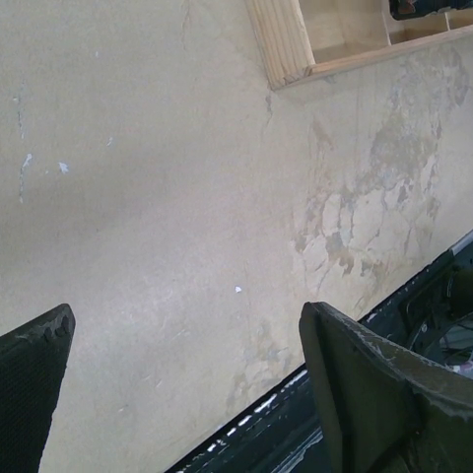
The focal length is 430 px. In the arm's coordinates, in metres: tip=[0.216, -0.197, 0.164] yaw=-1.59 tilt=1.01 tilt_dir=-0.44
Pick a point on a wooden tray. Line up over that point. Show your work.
Wooden tray: pixel (322, 36)
Spot straight below the gripper: (75, 289)
Gap right in the picture ~ 0.220 m
Gap up in the picture ~ 0.232 m
Picture right, in the arm's axes = (cos(yaw), sin(yaw)) = (cos(-1.59), sin(-1.59)) = (-0.019, -1.000)
Picture up, in the arm's axes = (-sin(yaw), cos(yaw)) = (1.000, -0.019)
Move = gap right * picture right + gap up * picture up = 0.220 * (-0.019, -1.000) + 0.232 * (1.000, -0.019) = (0.228, -0.224) m
New position = tip + move = (0.216, -0.197) + (0.228, -0.224) = (0.444, -0.421) m
Distance to move = sqrt(0.228**2 + (-0.224)**2) = 0.320 m
Lined up already (within 0.02 m)? 0.320 >= 0.02, so no
